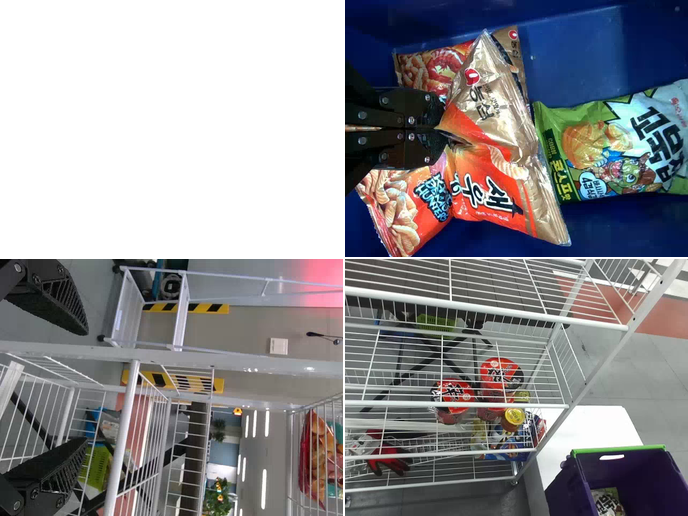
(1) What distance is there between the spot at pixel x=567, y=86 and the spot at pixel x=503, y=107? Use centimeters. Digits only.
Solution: 11.7
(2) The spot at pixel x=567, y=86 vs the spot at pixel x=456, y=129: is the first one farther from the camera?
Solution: yes
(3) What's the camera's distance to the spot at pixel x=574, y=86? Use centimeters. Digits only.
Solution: 23.0
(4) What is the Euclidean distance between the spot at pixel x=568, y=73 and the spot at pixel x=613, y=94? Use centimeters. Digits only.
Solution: 5.3
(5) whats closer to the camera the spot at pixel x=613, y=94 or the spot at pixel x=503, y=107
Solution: spot at pixel x=503, y=107
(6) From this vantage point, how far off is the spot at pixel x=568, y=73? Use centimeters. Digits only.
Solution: 23.0
